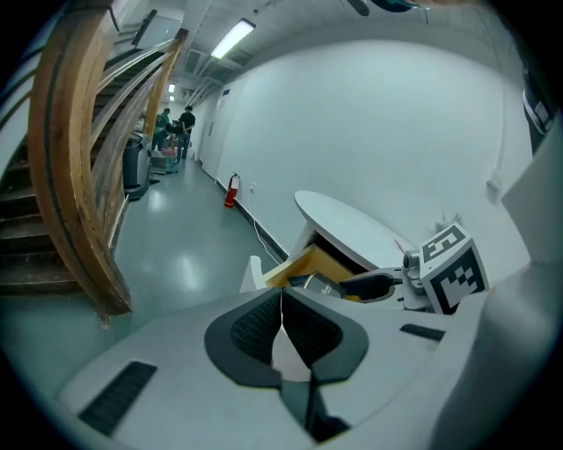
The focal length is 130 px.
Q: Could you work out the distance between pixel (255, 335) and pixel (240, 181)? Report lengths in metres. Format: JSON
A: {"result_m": 1.93}
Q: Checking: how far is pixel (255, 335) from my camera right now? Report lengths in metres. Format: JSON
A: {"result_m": 0.07}
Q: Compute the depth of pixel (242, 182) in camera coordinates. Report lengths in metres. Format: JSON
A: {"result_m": 1.77}
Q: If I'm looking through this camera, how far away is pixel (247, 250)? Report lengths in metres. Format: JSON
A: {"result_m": 1.27}
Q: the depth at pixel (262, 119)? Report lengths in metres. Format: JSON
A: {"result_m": 1.40}
